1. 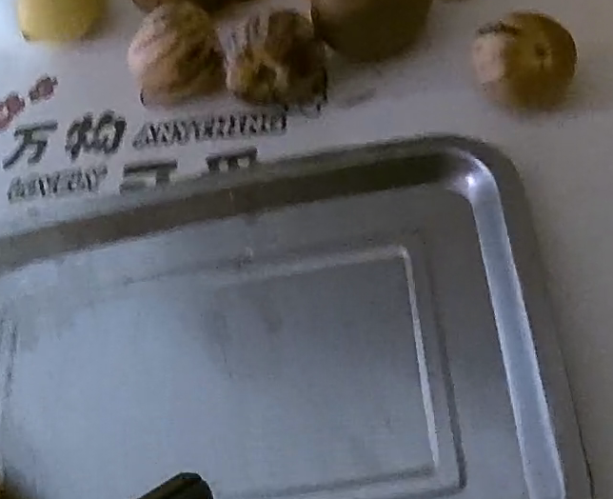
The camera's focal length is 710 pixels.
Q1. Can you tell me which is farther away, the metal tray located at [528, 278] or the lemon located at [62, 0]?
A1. the lemon

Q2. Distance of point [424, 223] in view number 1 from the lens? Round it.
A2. 0.32 m

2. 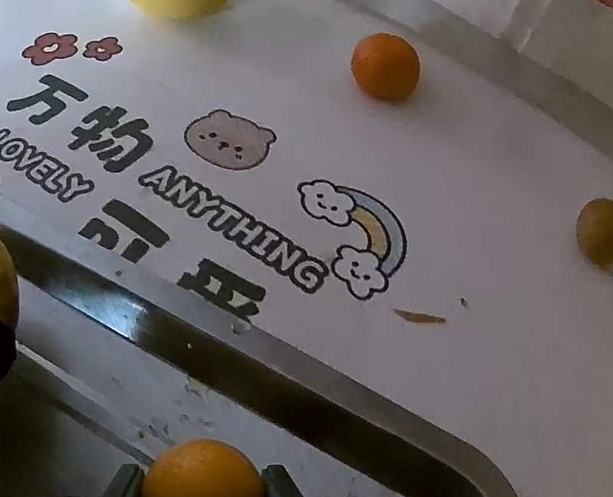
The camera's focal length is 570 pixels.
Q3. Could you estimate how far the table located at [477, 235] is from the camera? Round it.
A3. 0.24 m

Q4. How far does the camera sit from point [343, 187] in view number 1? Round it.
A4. 0.33 m

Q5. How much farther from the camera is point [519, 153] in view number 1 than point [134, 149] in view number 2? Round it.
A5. 0.08 m

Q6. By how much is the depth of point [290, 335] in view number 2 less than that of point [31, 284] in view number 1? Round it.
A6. 0.15 m

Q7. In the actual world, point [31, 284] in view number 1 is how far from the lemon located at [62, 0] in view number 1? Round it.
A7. 0.19 m

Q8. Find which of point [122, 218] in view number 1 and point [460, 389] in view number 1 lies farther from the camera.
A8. point [122, 218] in view number 1

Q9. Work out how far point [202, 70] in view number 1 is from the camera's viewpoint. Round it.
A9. 0.37 m

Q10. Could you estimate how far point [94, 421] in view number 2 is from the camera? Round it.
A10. 0.17 m

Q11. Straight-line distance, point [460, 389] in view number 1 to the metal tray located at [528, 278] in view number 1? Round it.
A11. 0.05 m

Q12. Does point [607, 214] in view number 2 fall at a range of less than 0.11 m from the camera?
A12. no

